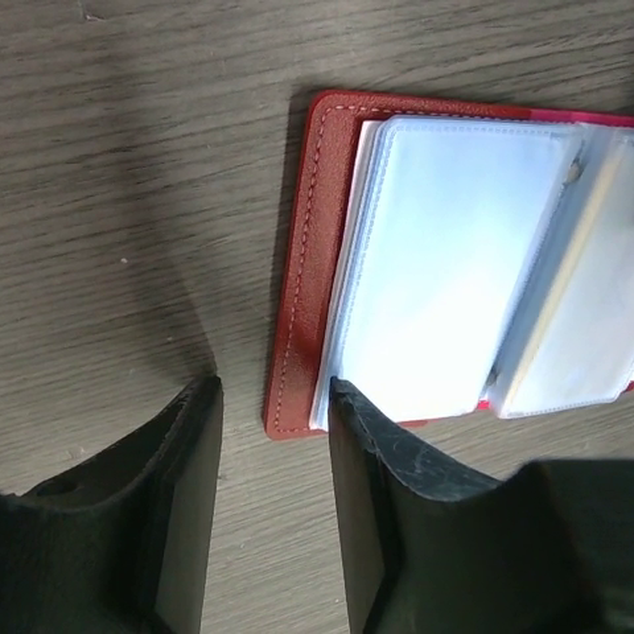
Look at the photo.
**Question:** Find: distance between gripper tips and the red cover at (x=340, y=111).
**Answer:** 0.075 m

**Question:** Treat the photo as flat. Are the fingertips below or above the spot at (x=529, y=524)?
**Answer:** above

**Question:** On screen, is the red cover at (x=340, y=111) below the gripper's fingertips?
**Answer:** no

